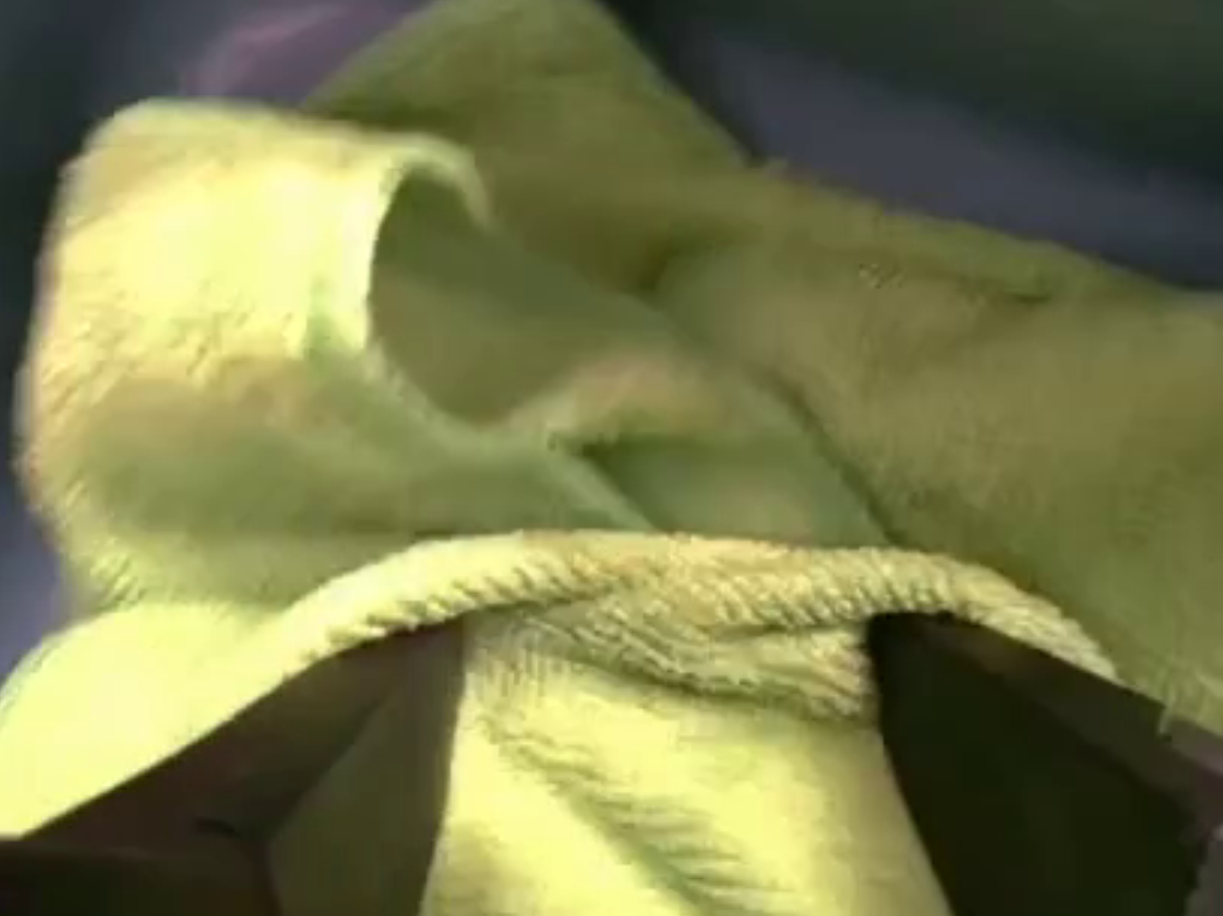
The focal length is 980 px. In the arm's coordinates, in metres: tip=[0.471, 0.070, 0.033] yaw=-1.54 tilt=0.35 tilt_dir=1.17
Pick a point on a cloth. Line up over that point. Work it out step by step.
Cloth: pixel (488, 361)
Going straight down, the gripper lands at: (684, 632)
Error right in the picture ≈ -0.018 m
Error up in the picture ≈ 0.031 m
Picture right, in the arm's axes = (cos(yaw), sin(yaw)) = (cos(-1.54), sin(-1.54)) = (0.031, -1.000)
Picture up, in the arm's axes = (-sin(yaw), cos(yaw)) = (1.000, 0.031)
Move = error right × picture right + error up × picture up = -0.018 × (0.031, -1.000) + 0.031 × (1.000, 0.031) = (0.030, 0.019) m
Goal = tip + move = (0.471, 0.070) + (0.030, 0.019) = (0.501, 0.089) m
Distance to move = √(0.030² + 0.019²) = 0.036 m
Already lined up (within 0.02 m)? 0.036 ≥ 0.02, so no
